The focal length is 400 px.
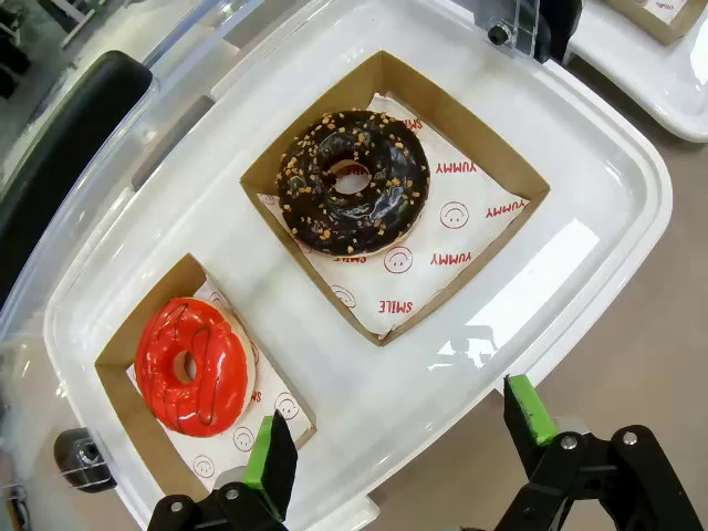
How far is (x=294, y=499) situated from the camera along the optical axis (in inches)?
9.22

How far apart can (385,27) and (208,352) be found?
0.266m

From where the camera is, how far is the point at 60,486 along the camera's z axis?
294mm

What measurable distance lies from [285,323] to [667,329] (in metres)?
0.252

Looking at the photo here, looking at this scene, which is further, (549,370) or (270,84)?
(270,84)

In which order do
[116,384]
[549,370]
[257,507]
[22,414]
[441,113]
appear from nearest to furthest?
[257,507], [549,370], [441,113], [116,384], [22,414]

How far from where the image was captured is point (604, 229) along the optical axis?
0.693 ft

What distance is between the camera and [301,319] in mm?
250

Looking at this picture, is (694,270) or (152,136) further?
(152,136)

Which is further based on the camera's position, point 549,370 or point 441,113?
point 441,113

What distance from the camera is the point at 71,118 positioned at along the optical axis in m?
0.067

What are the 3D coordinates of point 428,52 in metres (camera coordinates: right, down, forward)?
(0.055, -0.157, 0.256)

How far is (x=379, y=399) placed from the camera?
232 mm

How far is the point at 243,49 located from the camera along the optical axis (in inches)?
10.93

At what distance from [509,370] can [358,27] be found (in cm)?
26.8

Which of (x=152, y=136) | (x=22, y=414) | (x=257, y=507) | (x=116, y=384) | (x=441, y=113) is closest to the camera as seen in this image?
(x=257, y=507)

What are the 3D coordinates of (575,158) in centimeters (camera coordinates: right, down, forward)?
(14.1, -7.1, 21.9)

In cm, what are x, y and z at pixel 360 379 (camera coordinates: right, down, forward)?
(0.5, 6.6, 23.6)

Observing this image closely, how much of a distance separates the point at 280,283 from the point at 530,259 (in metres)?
0.156

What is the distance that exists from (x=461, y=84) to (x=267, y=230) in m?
0.166

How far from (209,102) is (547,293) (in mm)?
278

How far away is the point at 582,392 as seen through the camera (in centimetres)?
21.1

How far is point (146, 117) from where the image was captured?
280mm
